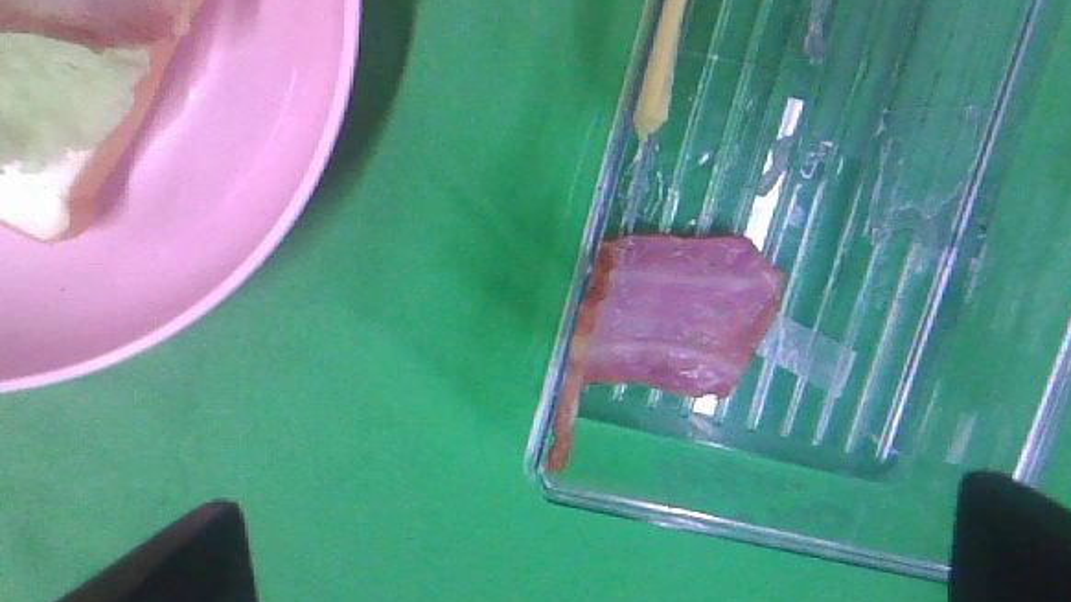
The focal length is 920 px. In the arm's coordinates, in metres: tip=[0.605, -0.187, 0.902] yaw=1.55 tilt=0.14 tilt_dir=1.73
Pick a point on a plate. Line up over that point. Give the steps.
Plate: pixel (223, 170)
Where the gripper would land: (502, 240)
Offset right in the picture ≈ -0.073 m
Offset up in the picture ≈ 0.021 m
Picture right, in the arm's axes = (cos(yaw), sin(yaw)) = (cos(1.55), sin(1.55)) = (0.021, 1.000)
Picture up, in the arm's axes = (-sin(yaw), cos(yaw)) = (-1.000, 0.021)
Move = offset right × picture right + offset up × picture up = -0.073 × (0.021, 1.000) + 0.021 × (-1.000, 0.021) = (-0.023, -0.073) m
Target = tip + move = (0.605, -0.187) + (-0.023, -0.073) = (0.582, -0.260) m
Distance to move = √((-0.023)² + (-0.073)²) = 0.077 m
Lined up before moving (within 0.02 m)? 0.077 ≥ 0.02, so no
